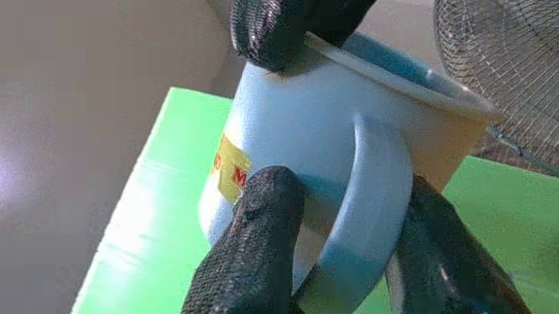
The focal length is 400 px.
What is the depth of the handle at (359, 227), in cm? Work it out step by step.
True span ≈ 1.2 cm
Endpoints: (335, 220), (397, 240)
Span in the image = √((397 − 335)² + (240 − 220)²) = 65 px
Depth = focal length × true span ÷ span in the image = 400 × 1.2 ÷ 65 = 7.4 cm
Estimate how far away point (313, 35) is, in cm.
9.3
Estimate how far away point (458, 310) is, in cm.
6.0
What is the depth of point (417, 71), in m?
0.159
